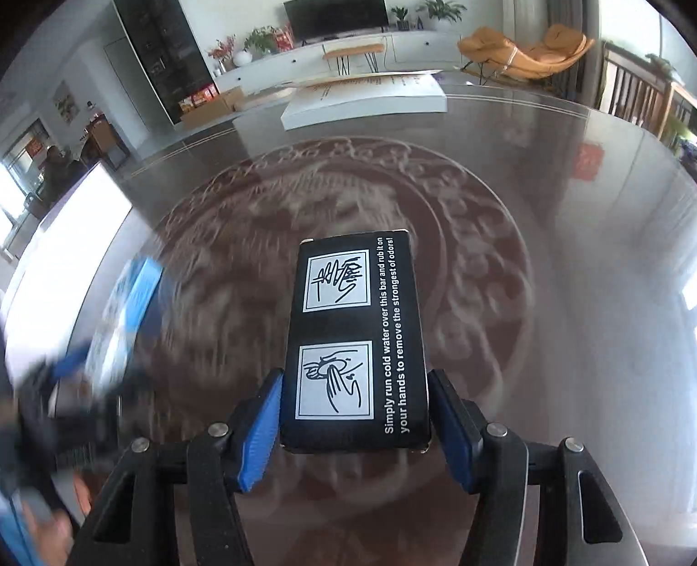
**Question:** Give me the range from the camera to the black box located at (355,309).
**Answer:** Approx. 113 mm

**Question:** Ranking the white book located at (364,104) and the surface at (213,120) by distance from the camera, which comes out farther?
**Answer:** The surface at (213,120)

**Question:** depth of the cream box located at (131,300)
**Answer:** Approx. 173 mm

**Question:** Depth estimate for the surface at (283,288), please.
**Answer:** Approx. 170 mm

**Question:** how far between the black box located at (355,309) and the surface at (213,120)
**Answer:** Approx. 3078 mm

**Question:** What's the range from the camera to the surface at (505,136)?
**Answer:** Approx. 228 mm

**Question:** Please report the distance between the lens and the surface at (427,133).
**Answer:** Approx. 247 mm

